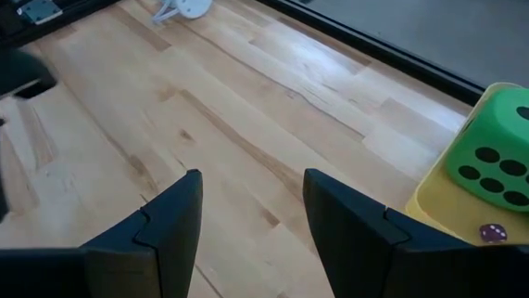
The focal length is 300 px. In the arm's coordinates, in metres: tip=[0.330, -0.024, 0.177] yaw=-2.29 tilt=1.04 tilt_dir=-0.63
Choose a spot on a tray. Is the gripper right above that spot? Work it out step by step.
Tray: pixel (442, 206)
Going straight down, the gripper lands at: (275, 296)
Error right in the picture ≈ 0.167 m
Error up in the picture ≈ 0.075 m
Picture right, in the arm's axes = (cos(yaw), sin(yaw)) = (cos(-2.29), sin(-2.29)) = (-0.659, -0.752)
Picture up, in the arm's axes = (-sin(yaw), cos(yaw)) = (0.752, -0.659)
Move = error right × picture right + error up × picture up = 0.167 × (-0.659, -0.752) + 0.075 × (0.752, -0.659) = (-0.054, -0.175) m
Target = tip + move = (0.330, -0.024) + (-0.054, -0.175) = (0.276, -0.199) m
Length of the move = √((-0.054)² + (-0.175)²) = 0.183 m
Lined up (within 0.02 m)? 0.183 ≥ 0.02, so no
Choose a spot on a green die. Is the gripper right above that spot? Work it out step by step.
Green die: pixel (492, 151)
Going straight down, the gripper lands at: (275, 296)
Error right in the picture ≈ 0.192 m
Error up in the picture ≈ 0.095 m
Picture right, in the arm's axes = (cos(yaw), sin(yaw)) = (cos(-2.29), sin(-2.29)) = (-0.659, -0.752)
Picture up, in the arm's axes = (-sin(yaw), cos(yaw)) = (0.752, -0.659)
Move = error right × picture right + error up × picture up = 0.192 × (-0.659, -0.752) + 0.095 × (0.752, -0.659) = (-0.055, -0.207) m
Target = tip + move = (0.330, -0.024) + (-0.055, -0.207) = (0.275, -0.231) m
Length of the move = √((-0.055)² + (-0.207)²) = 0.214 m
Lined up (within 0.02 m)? 0.214 ≥ 0.02, so no
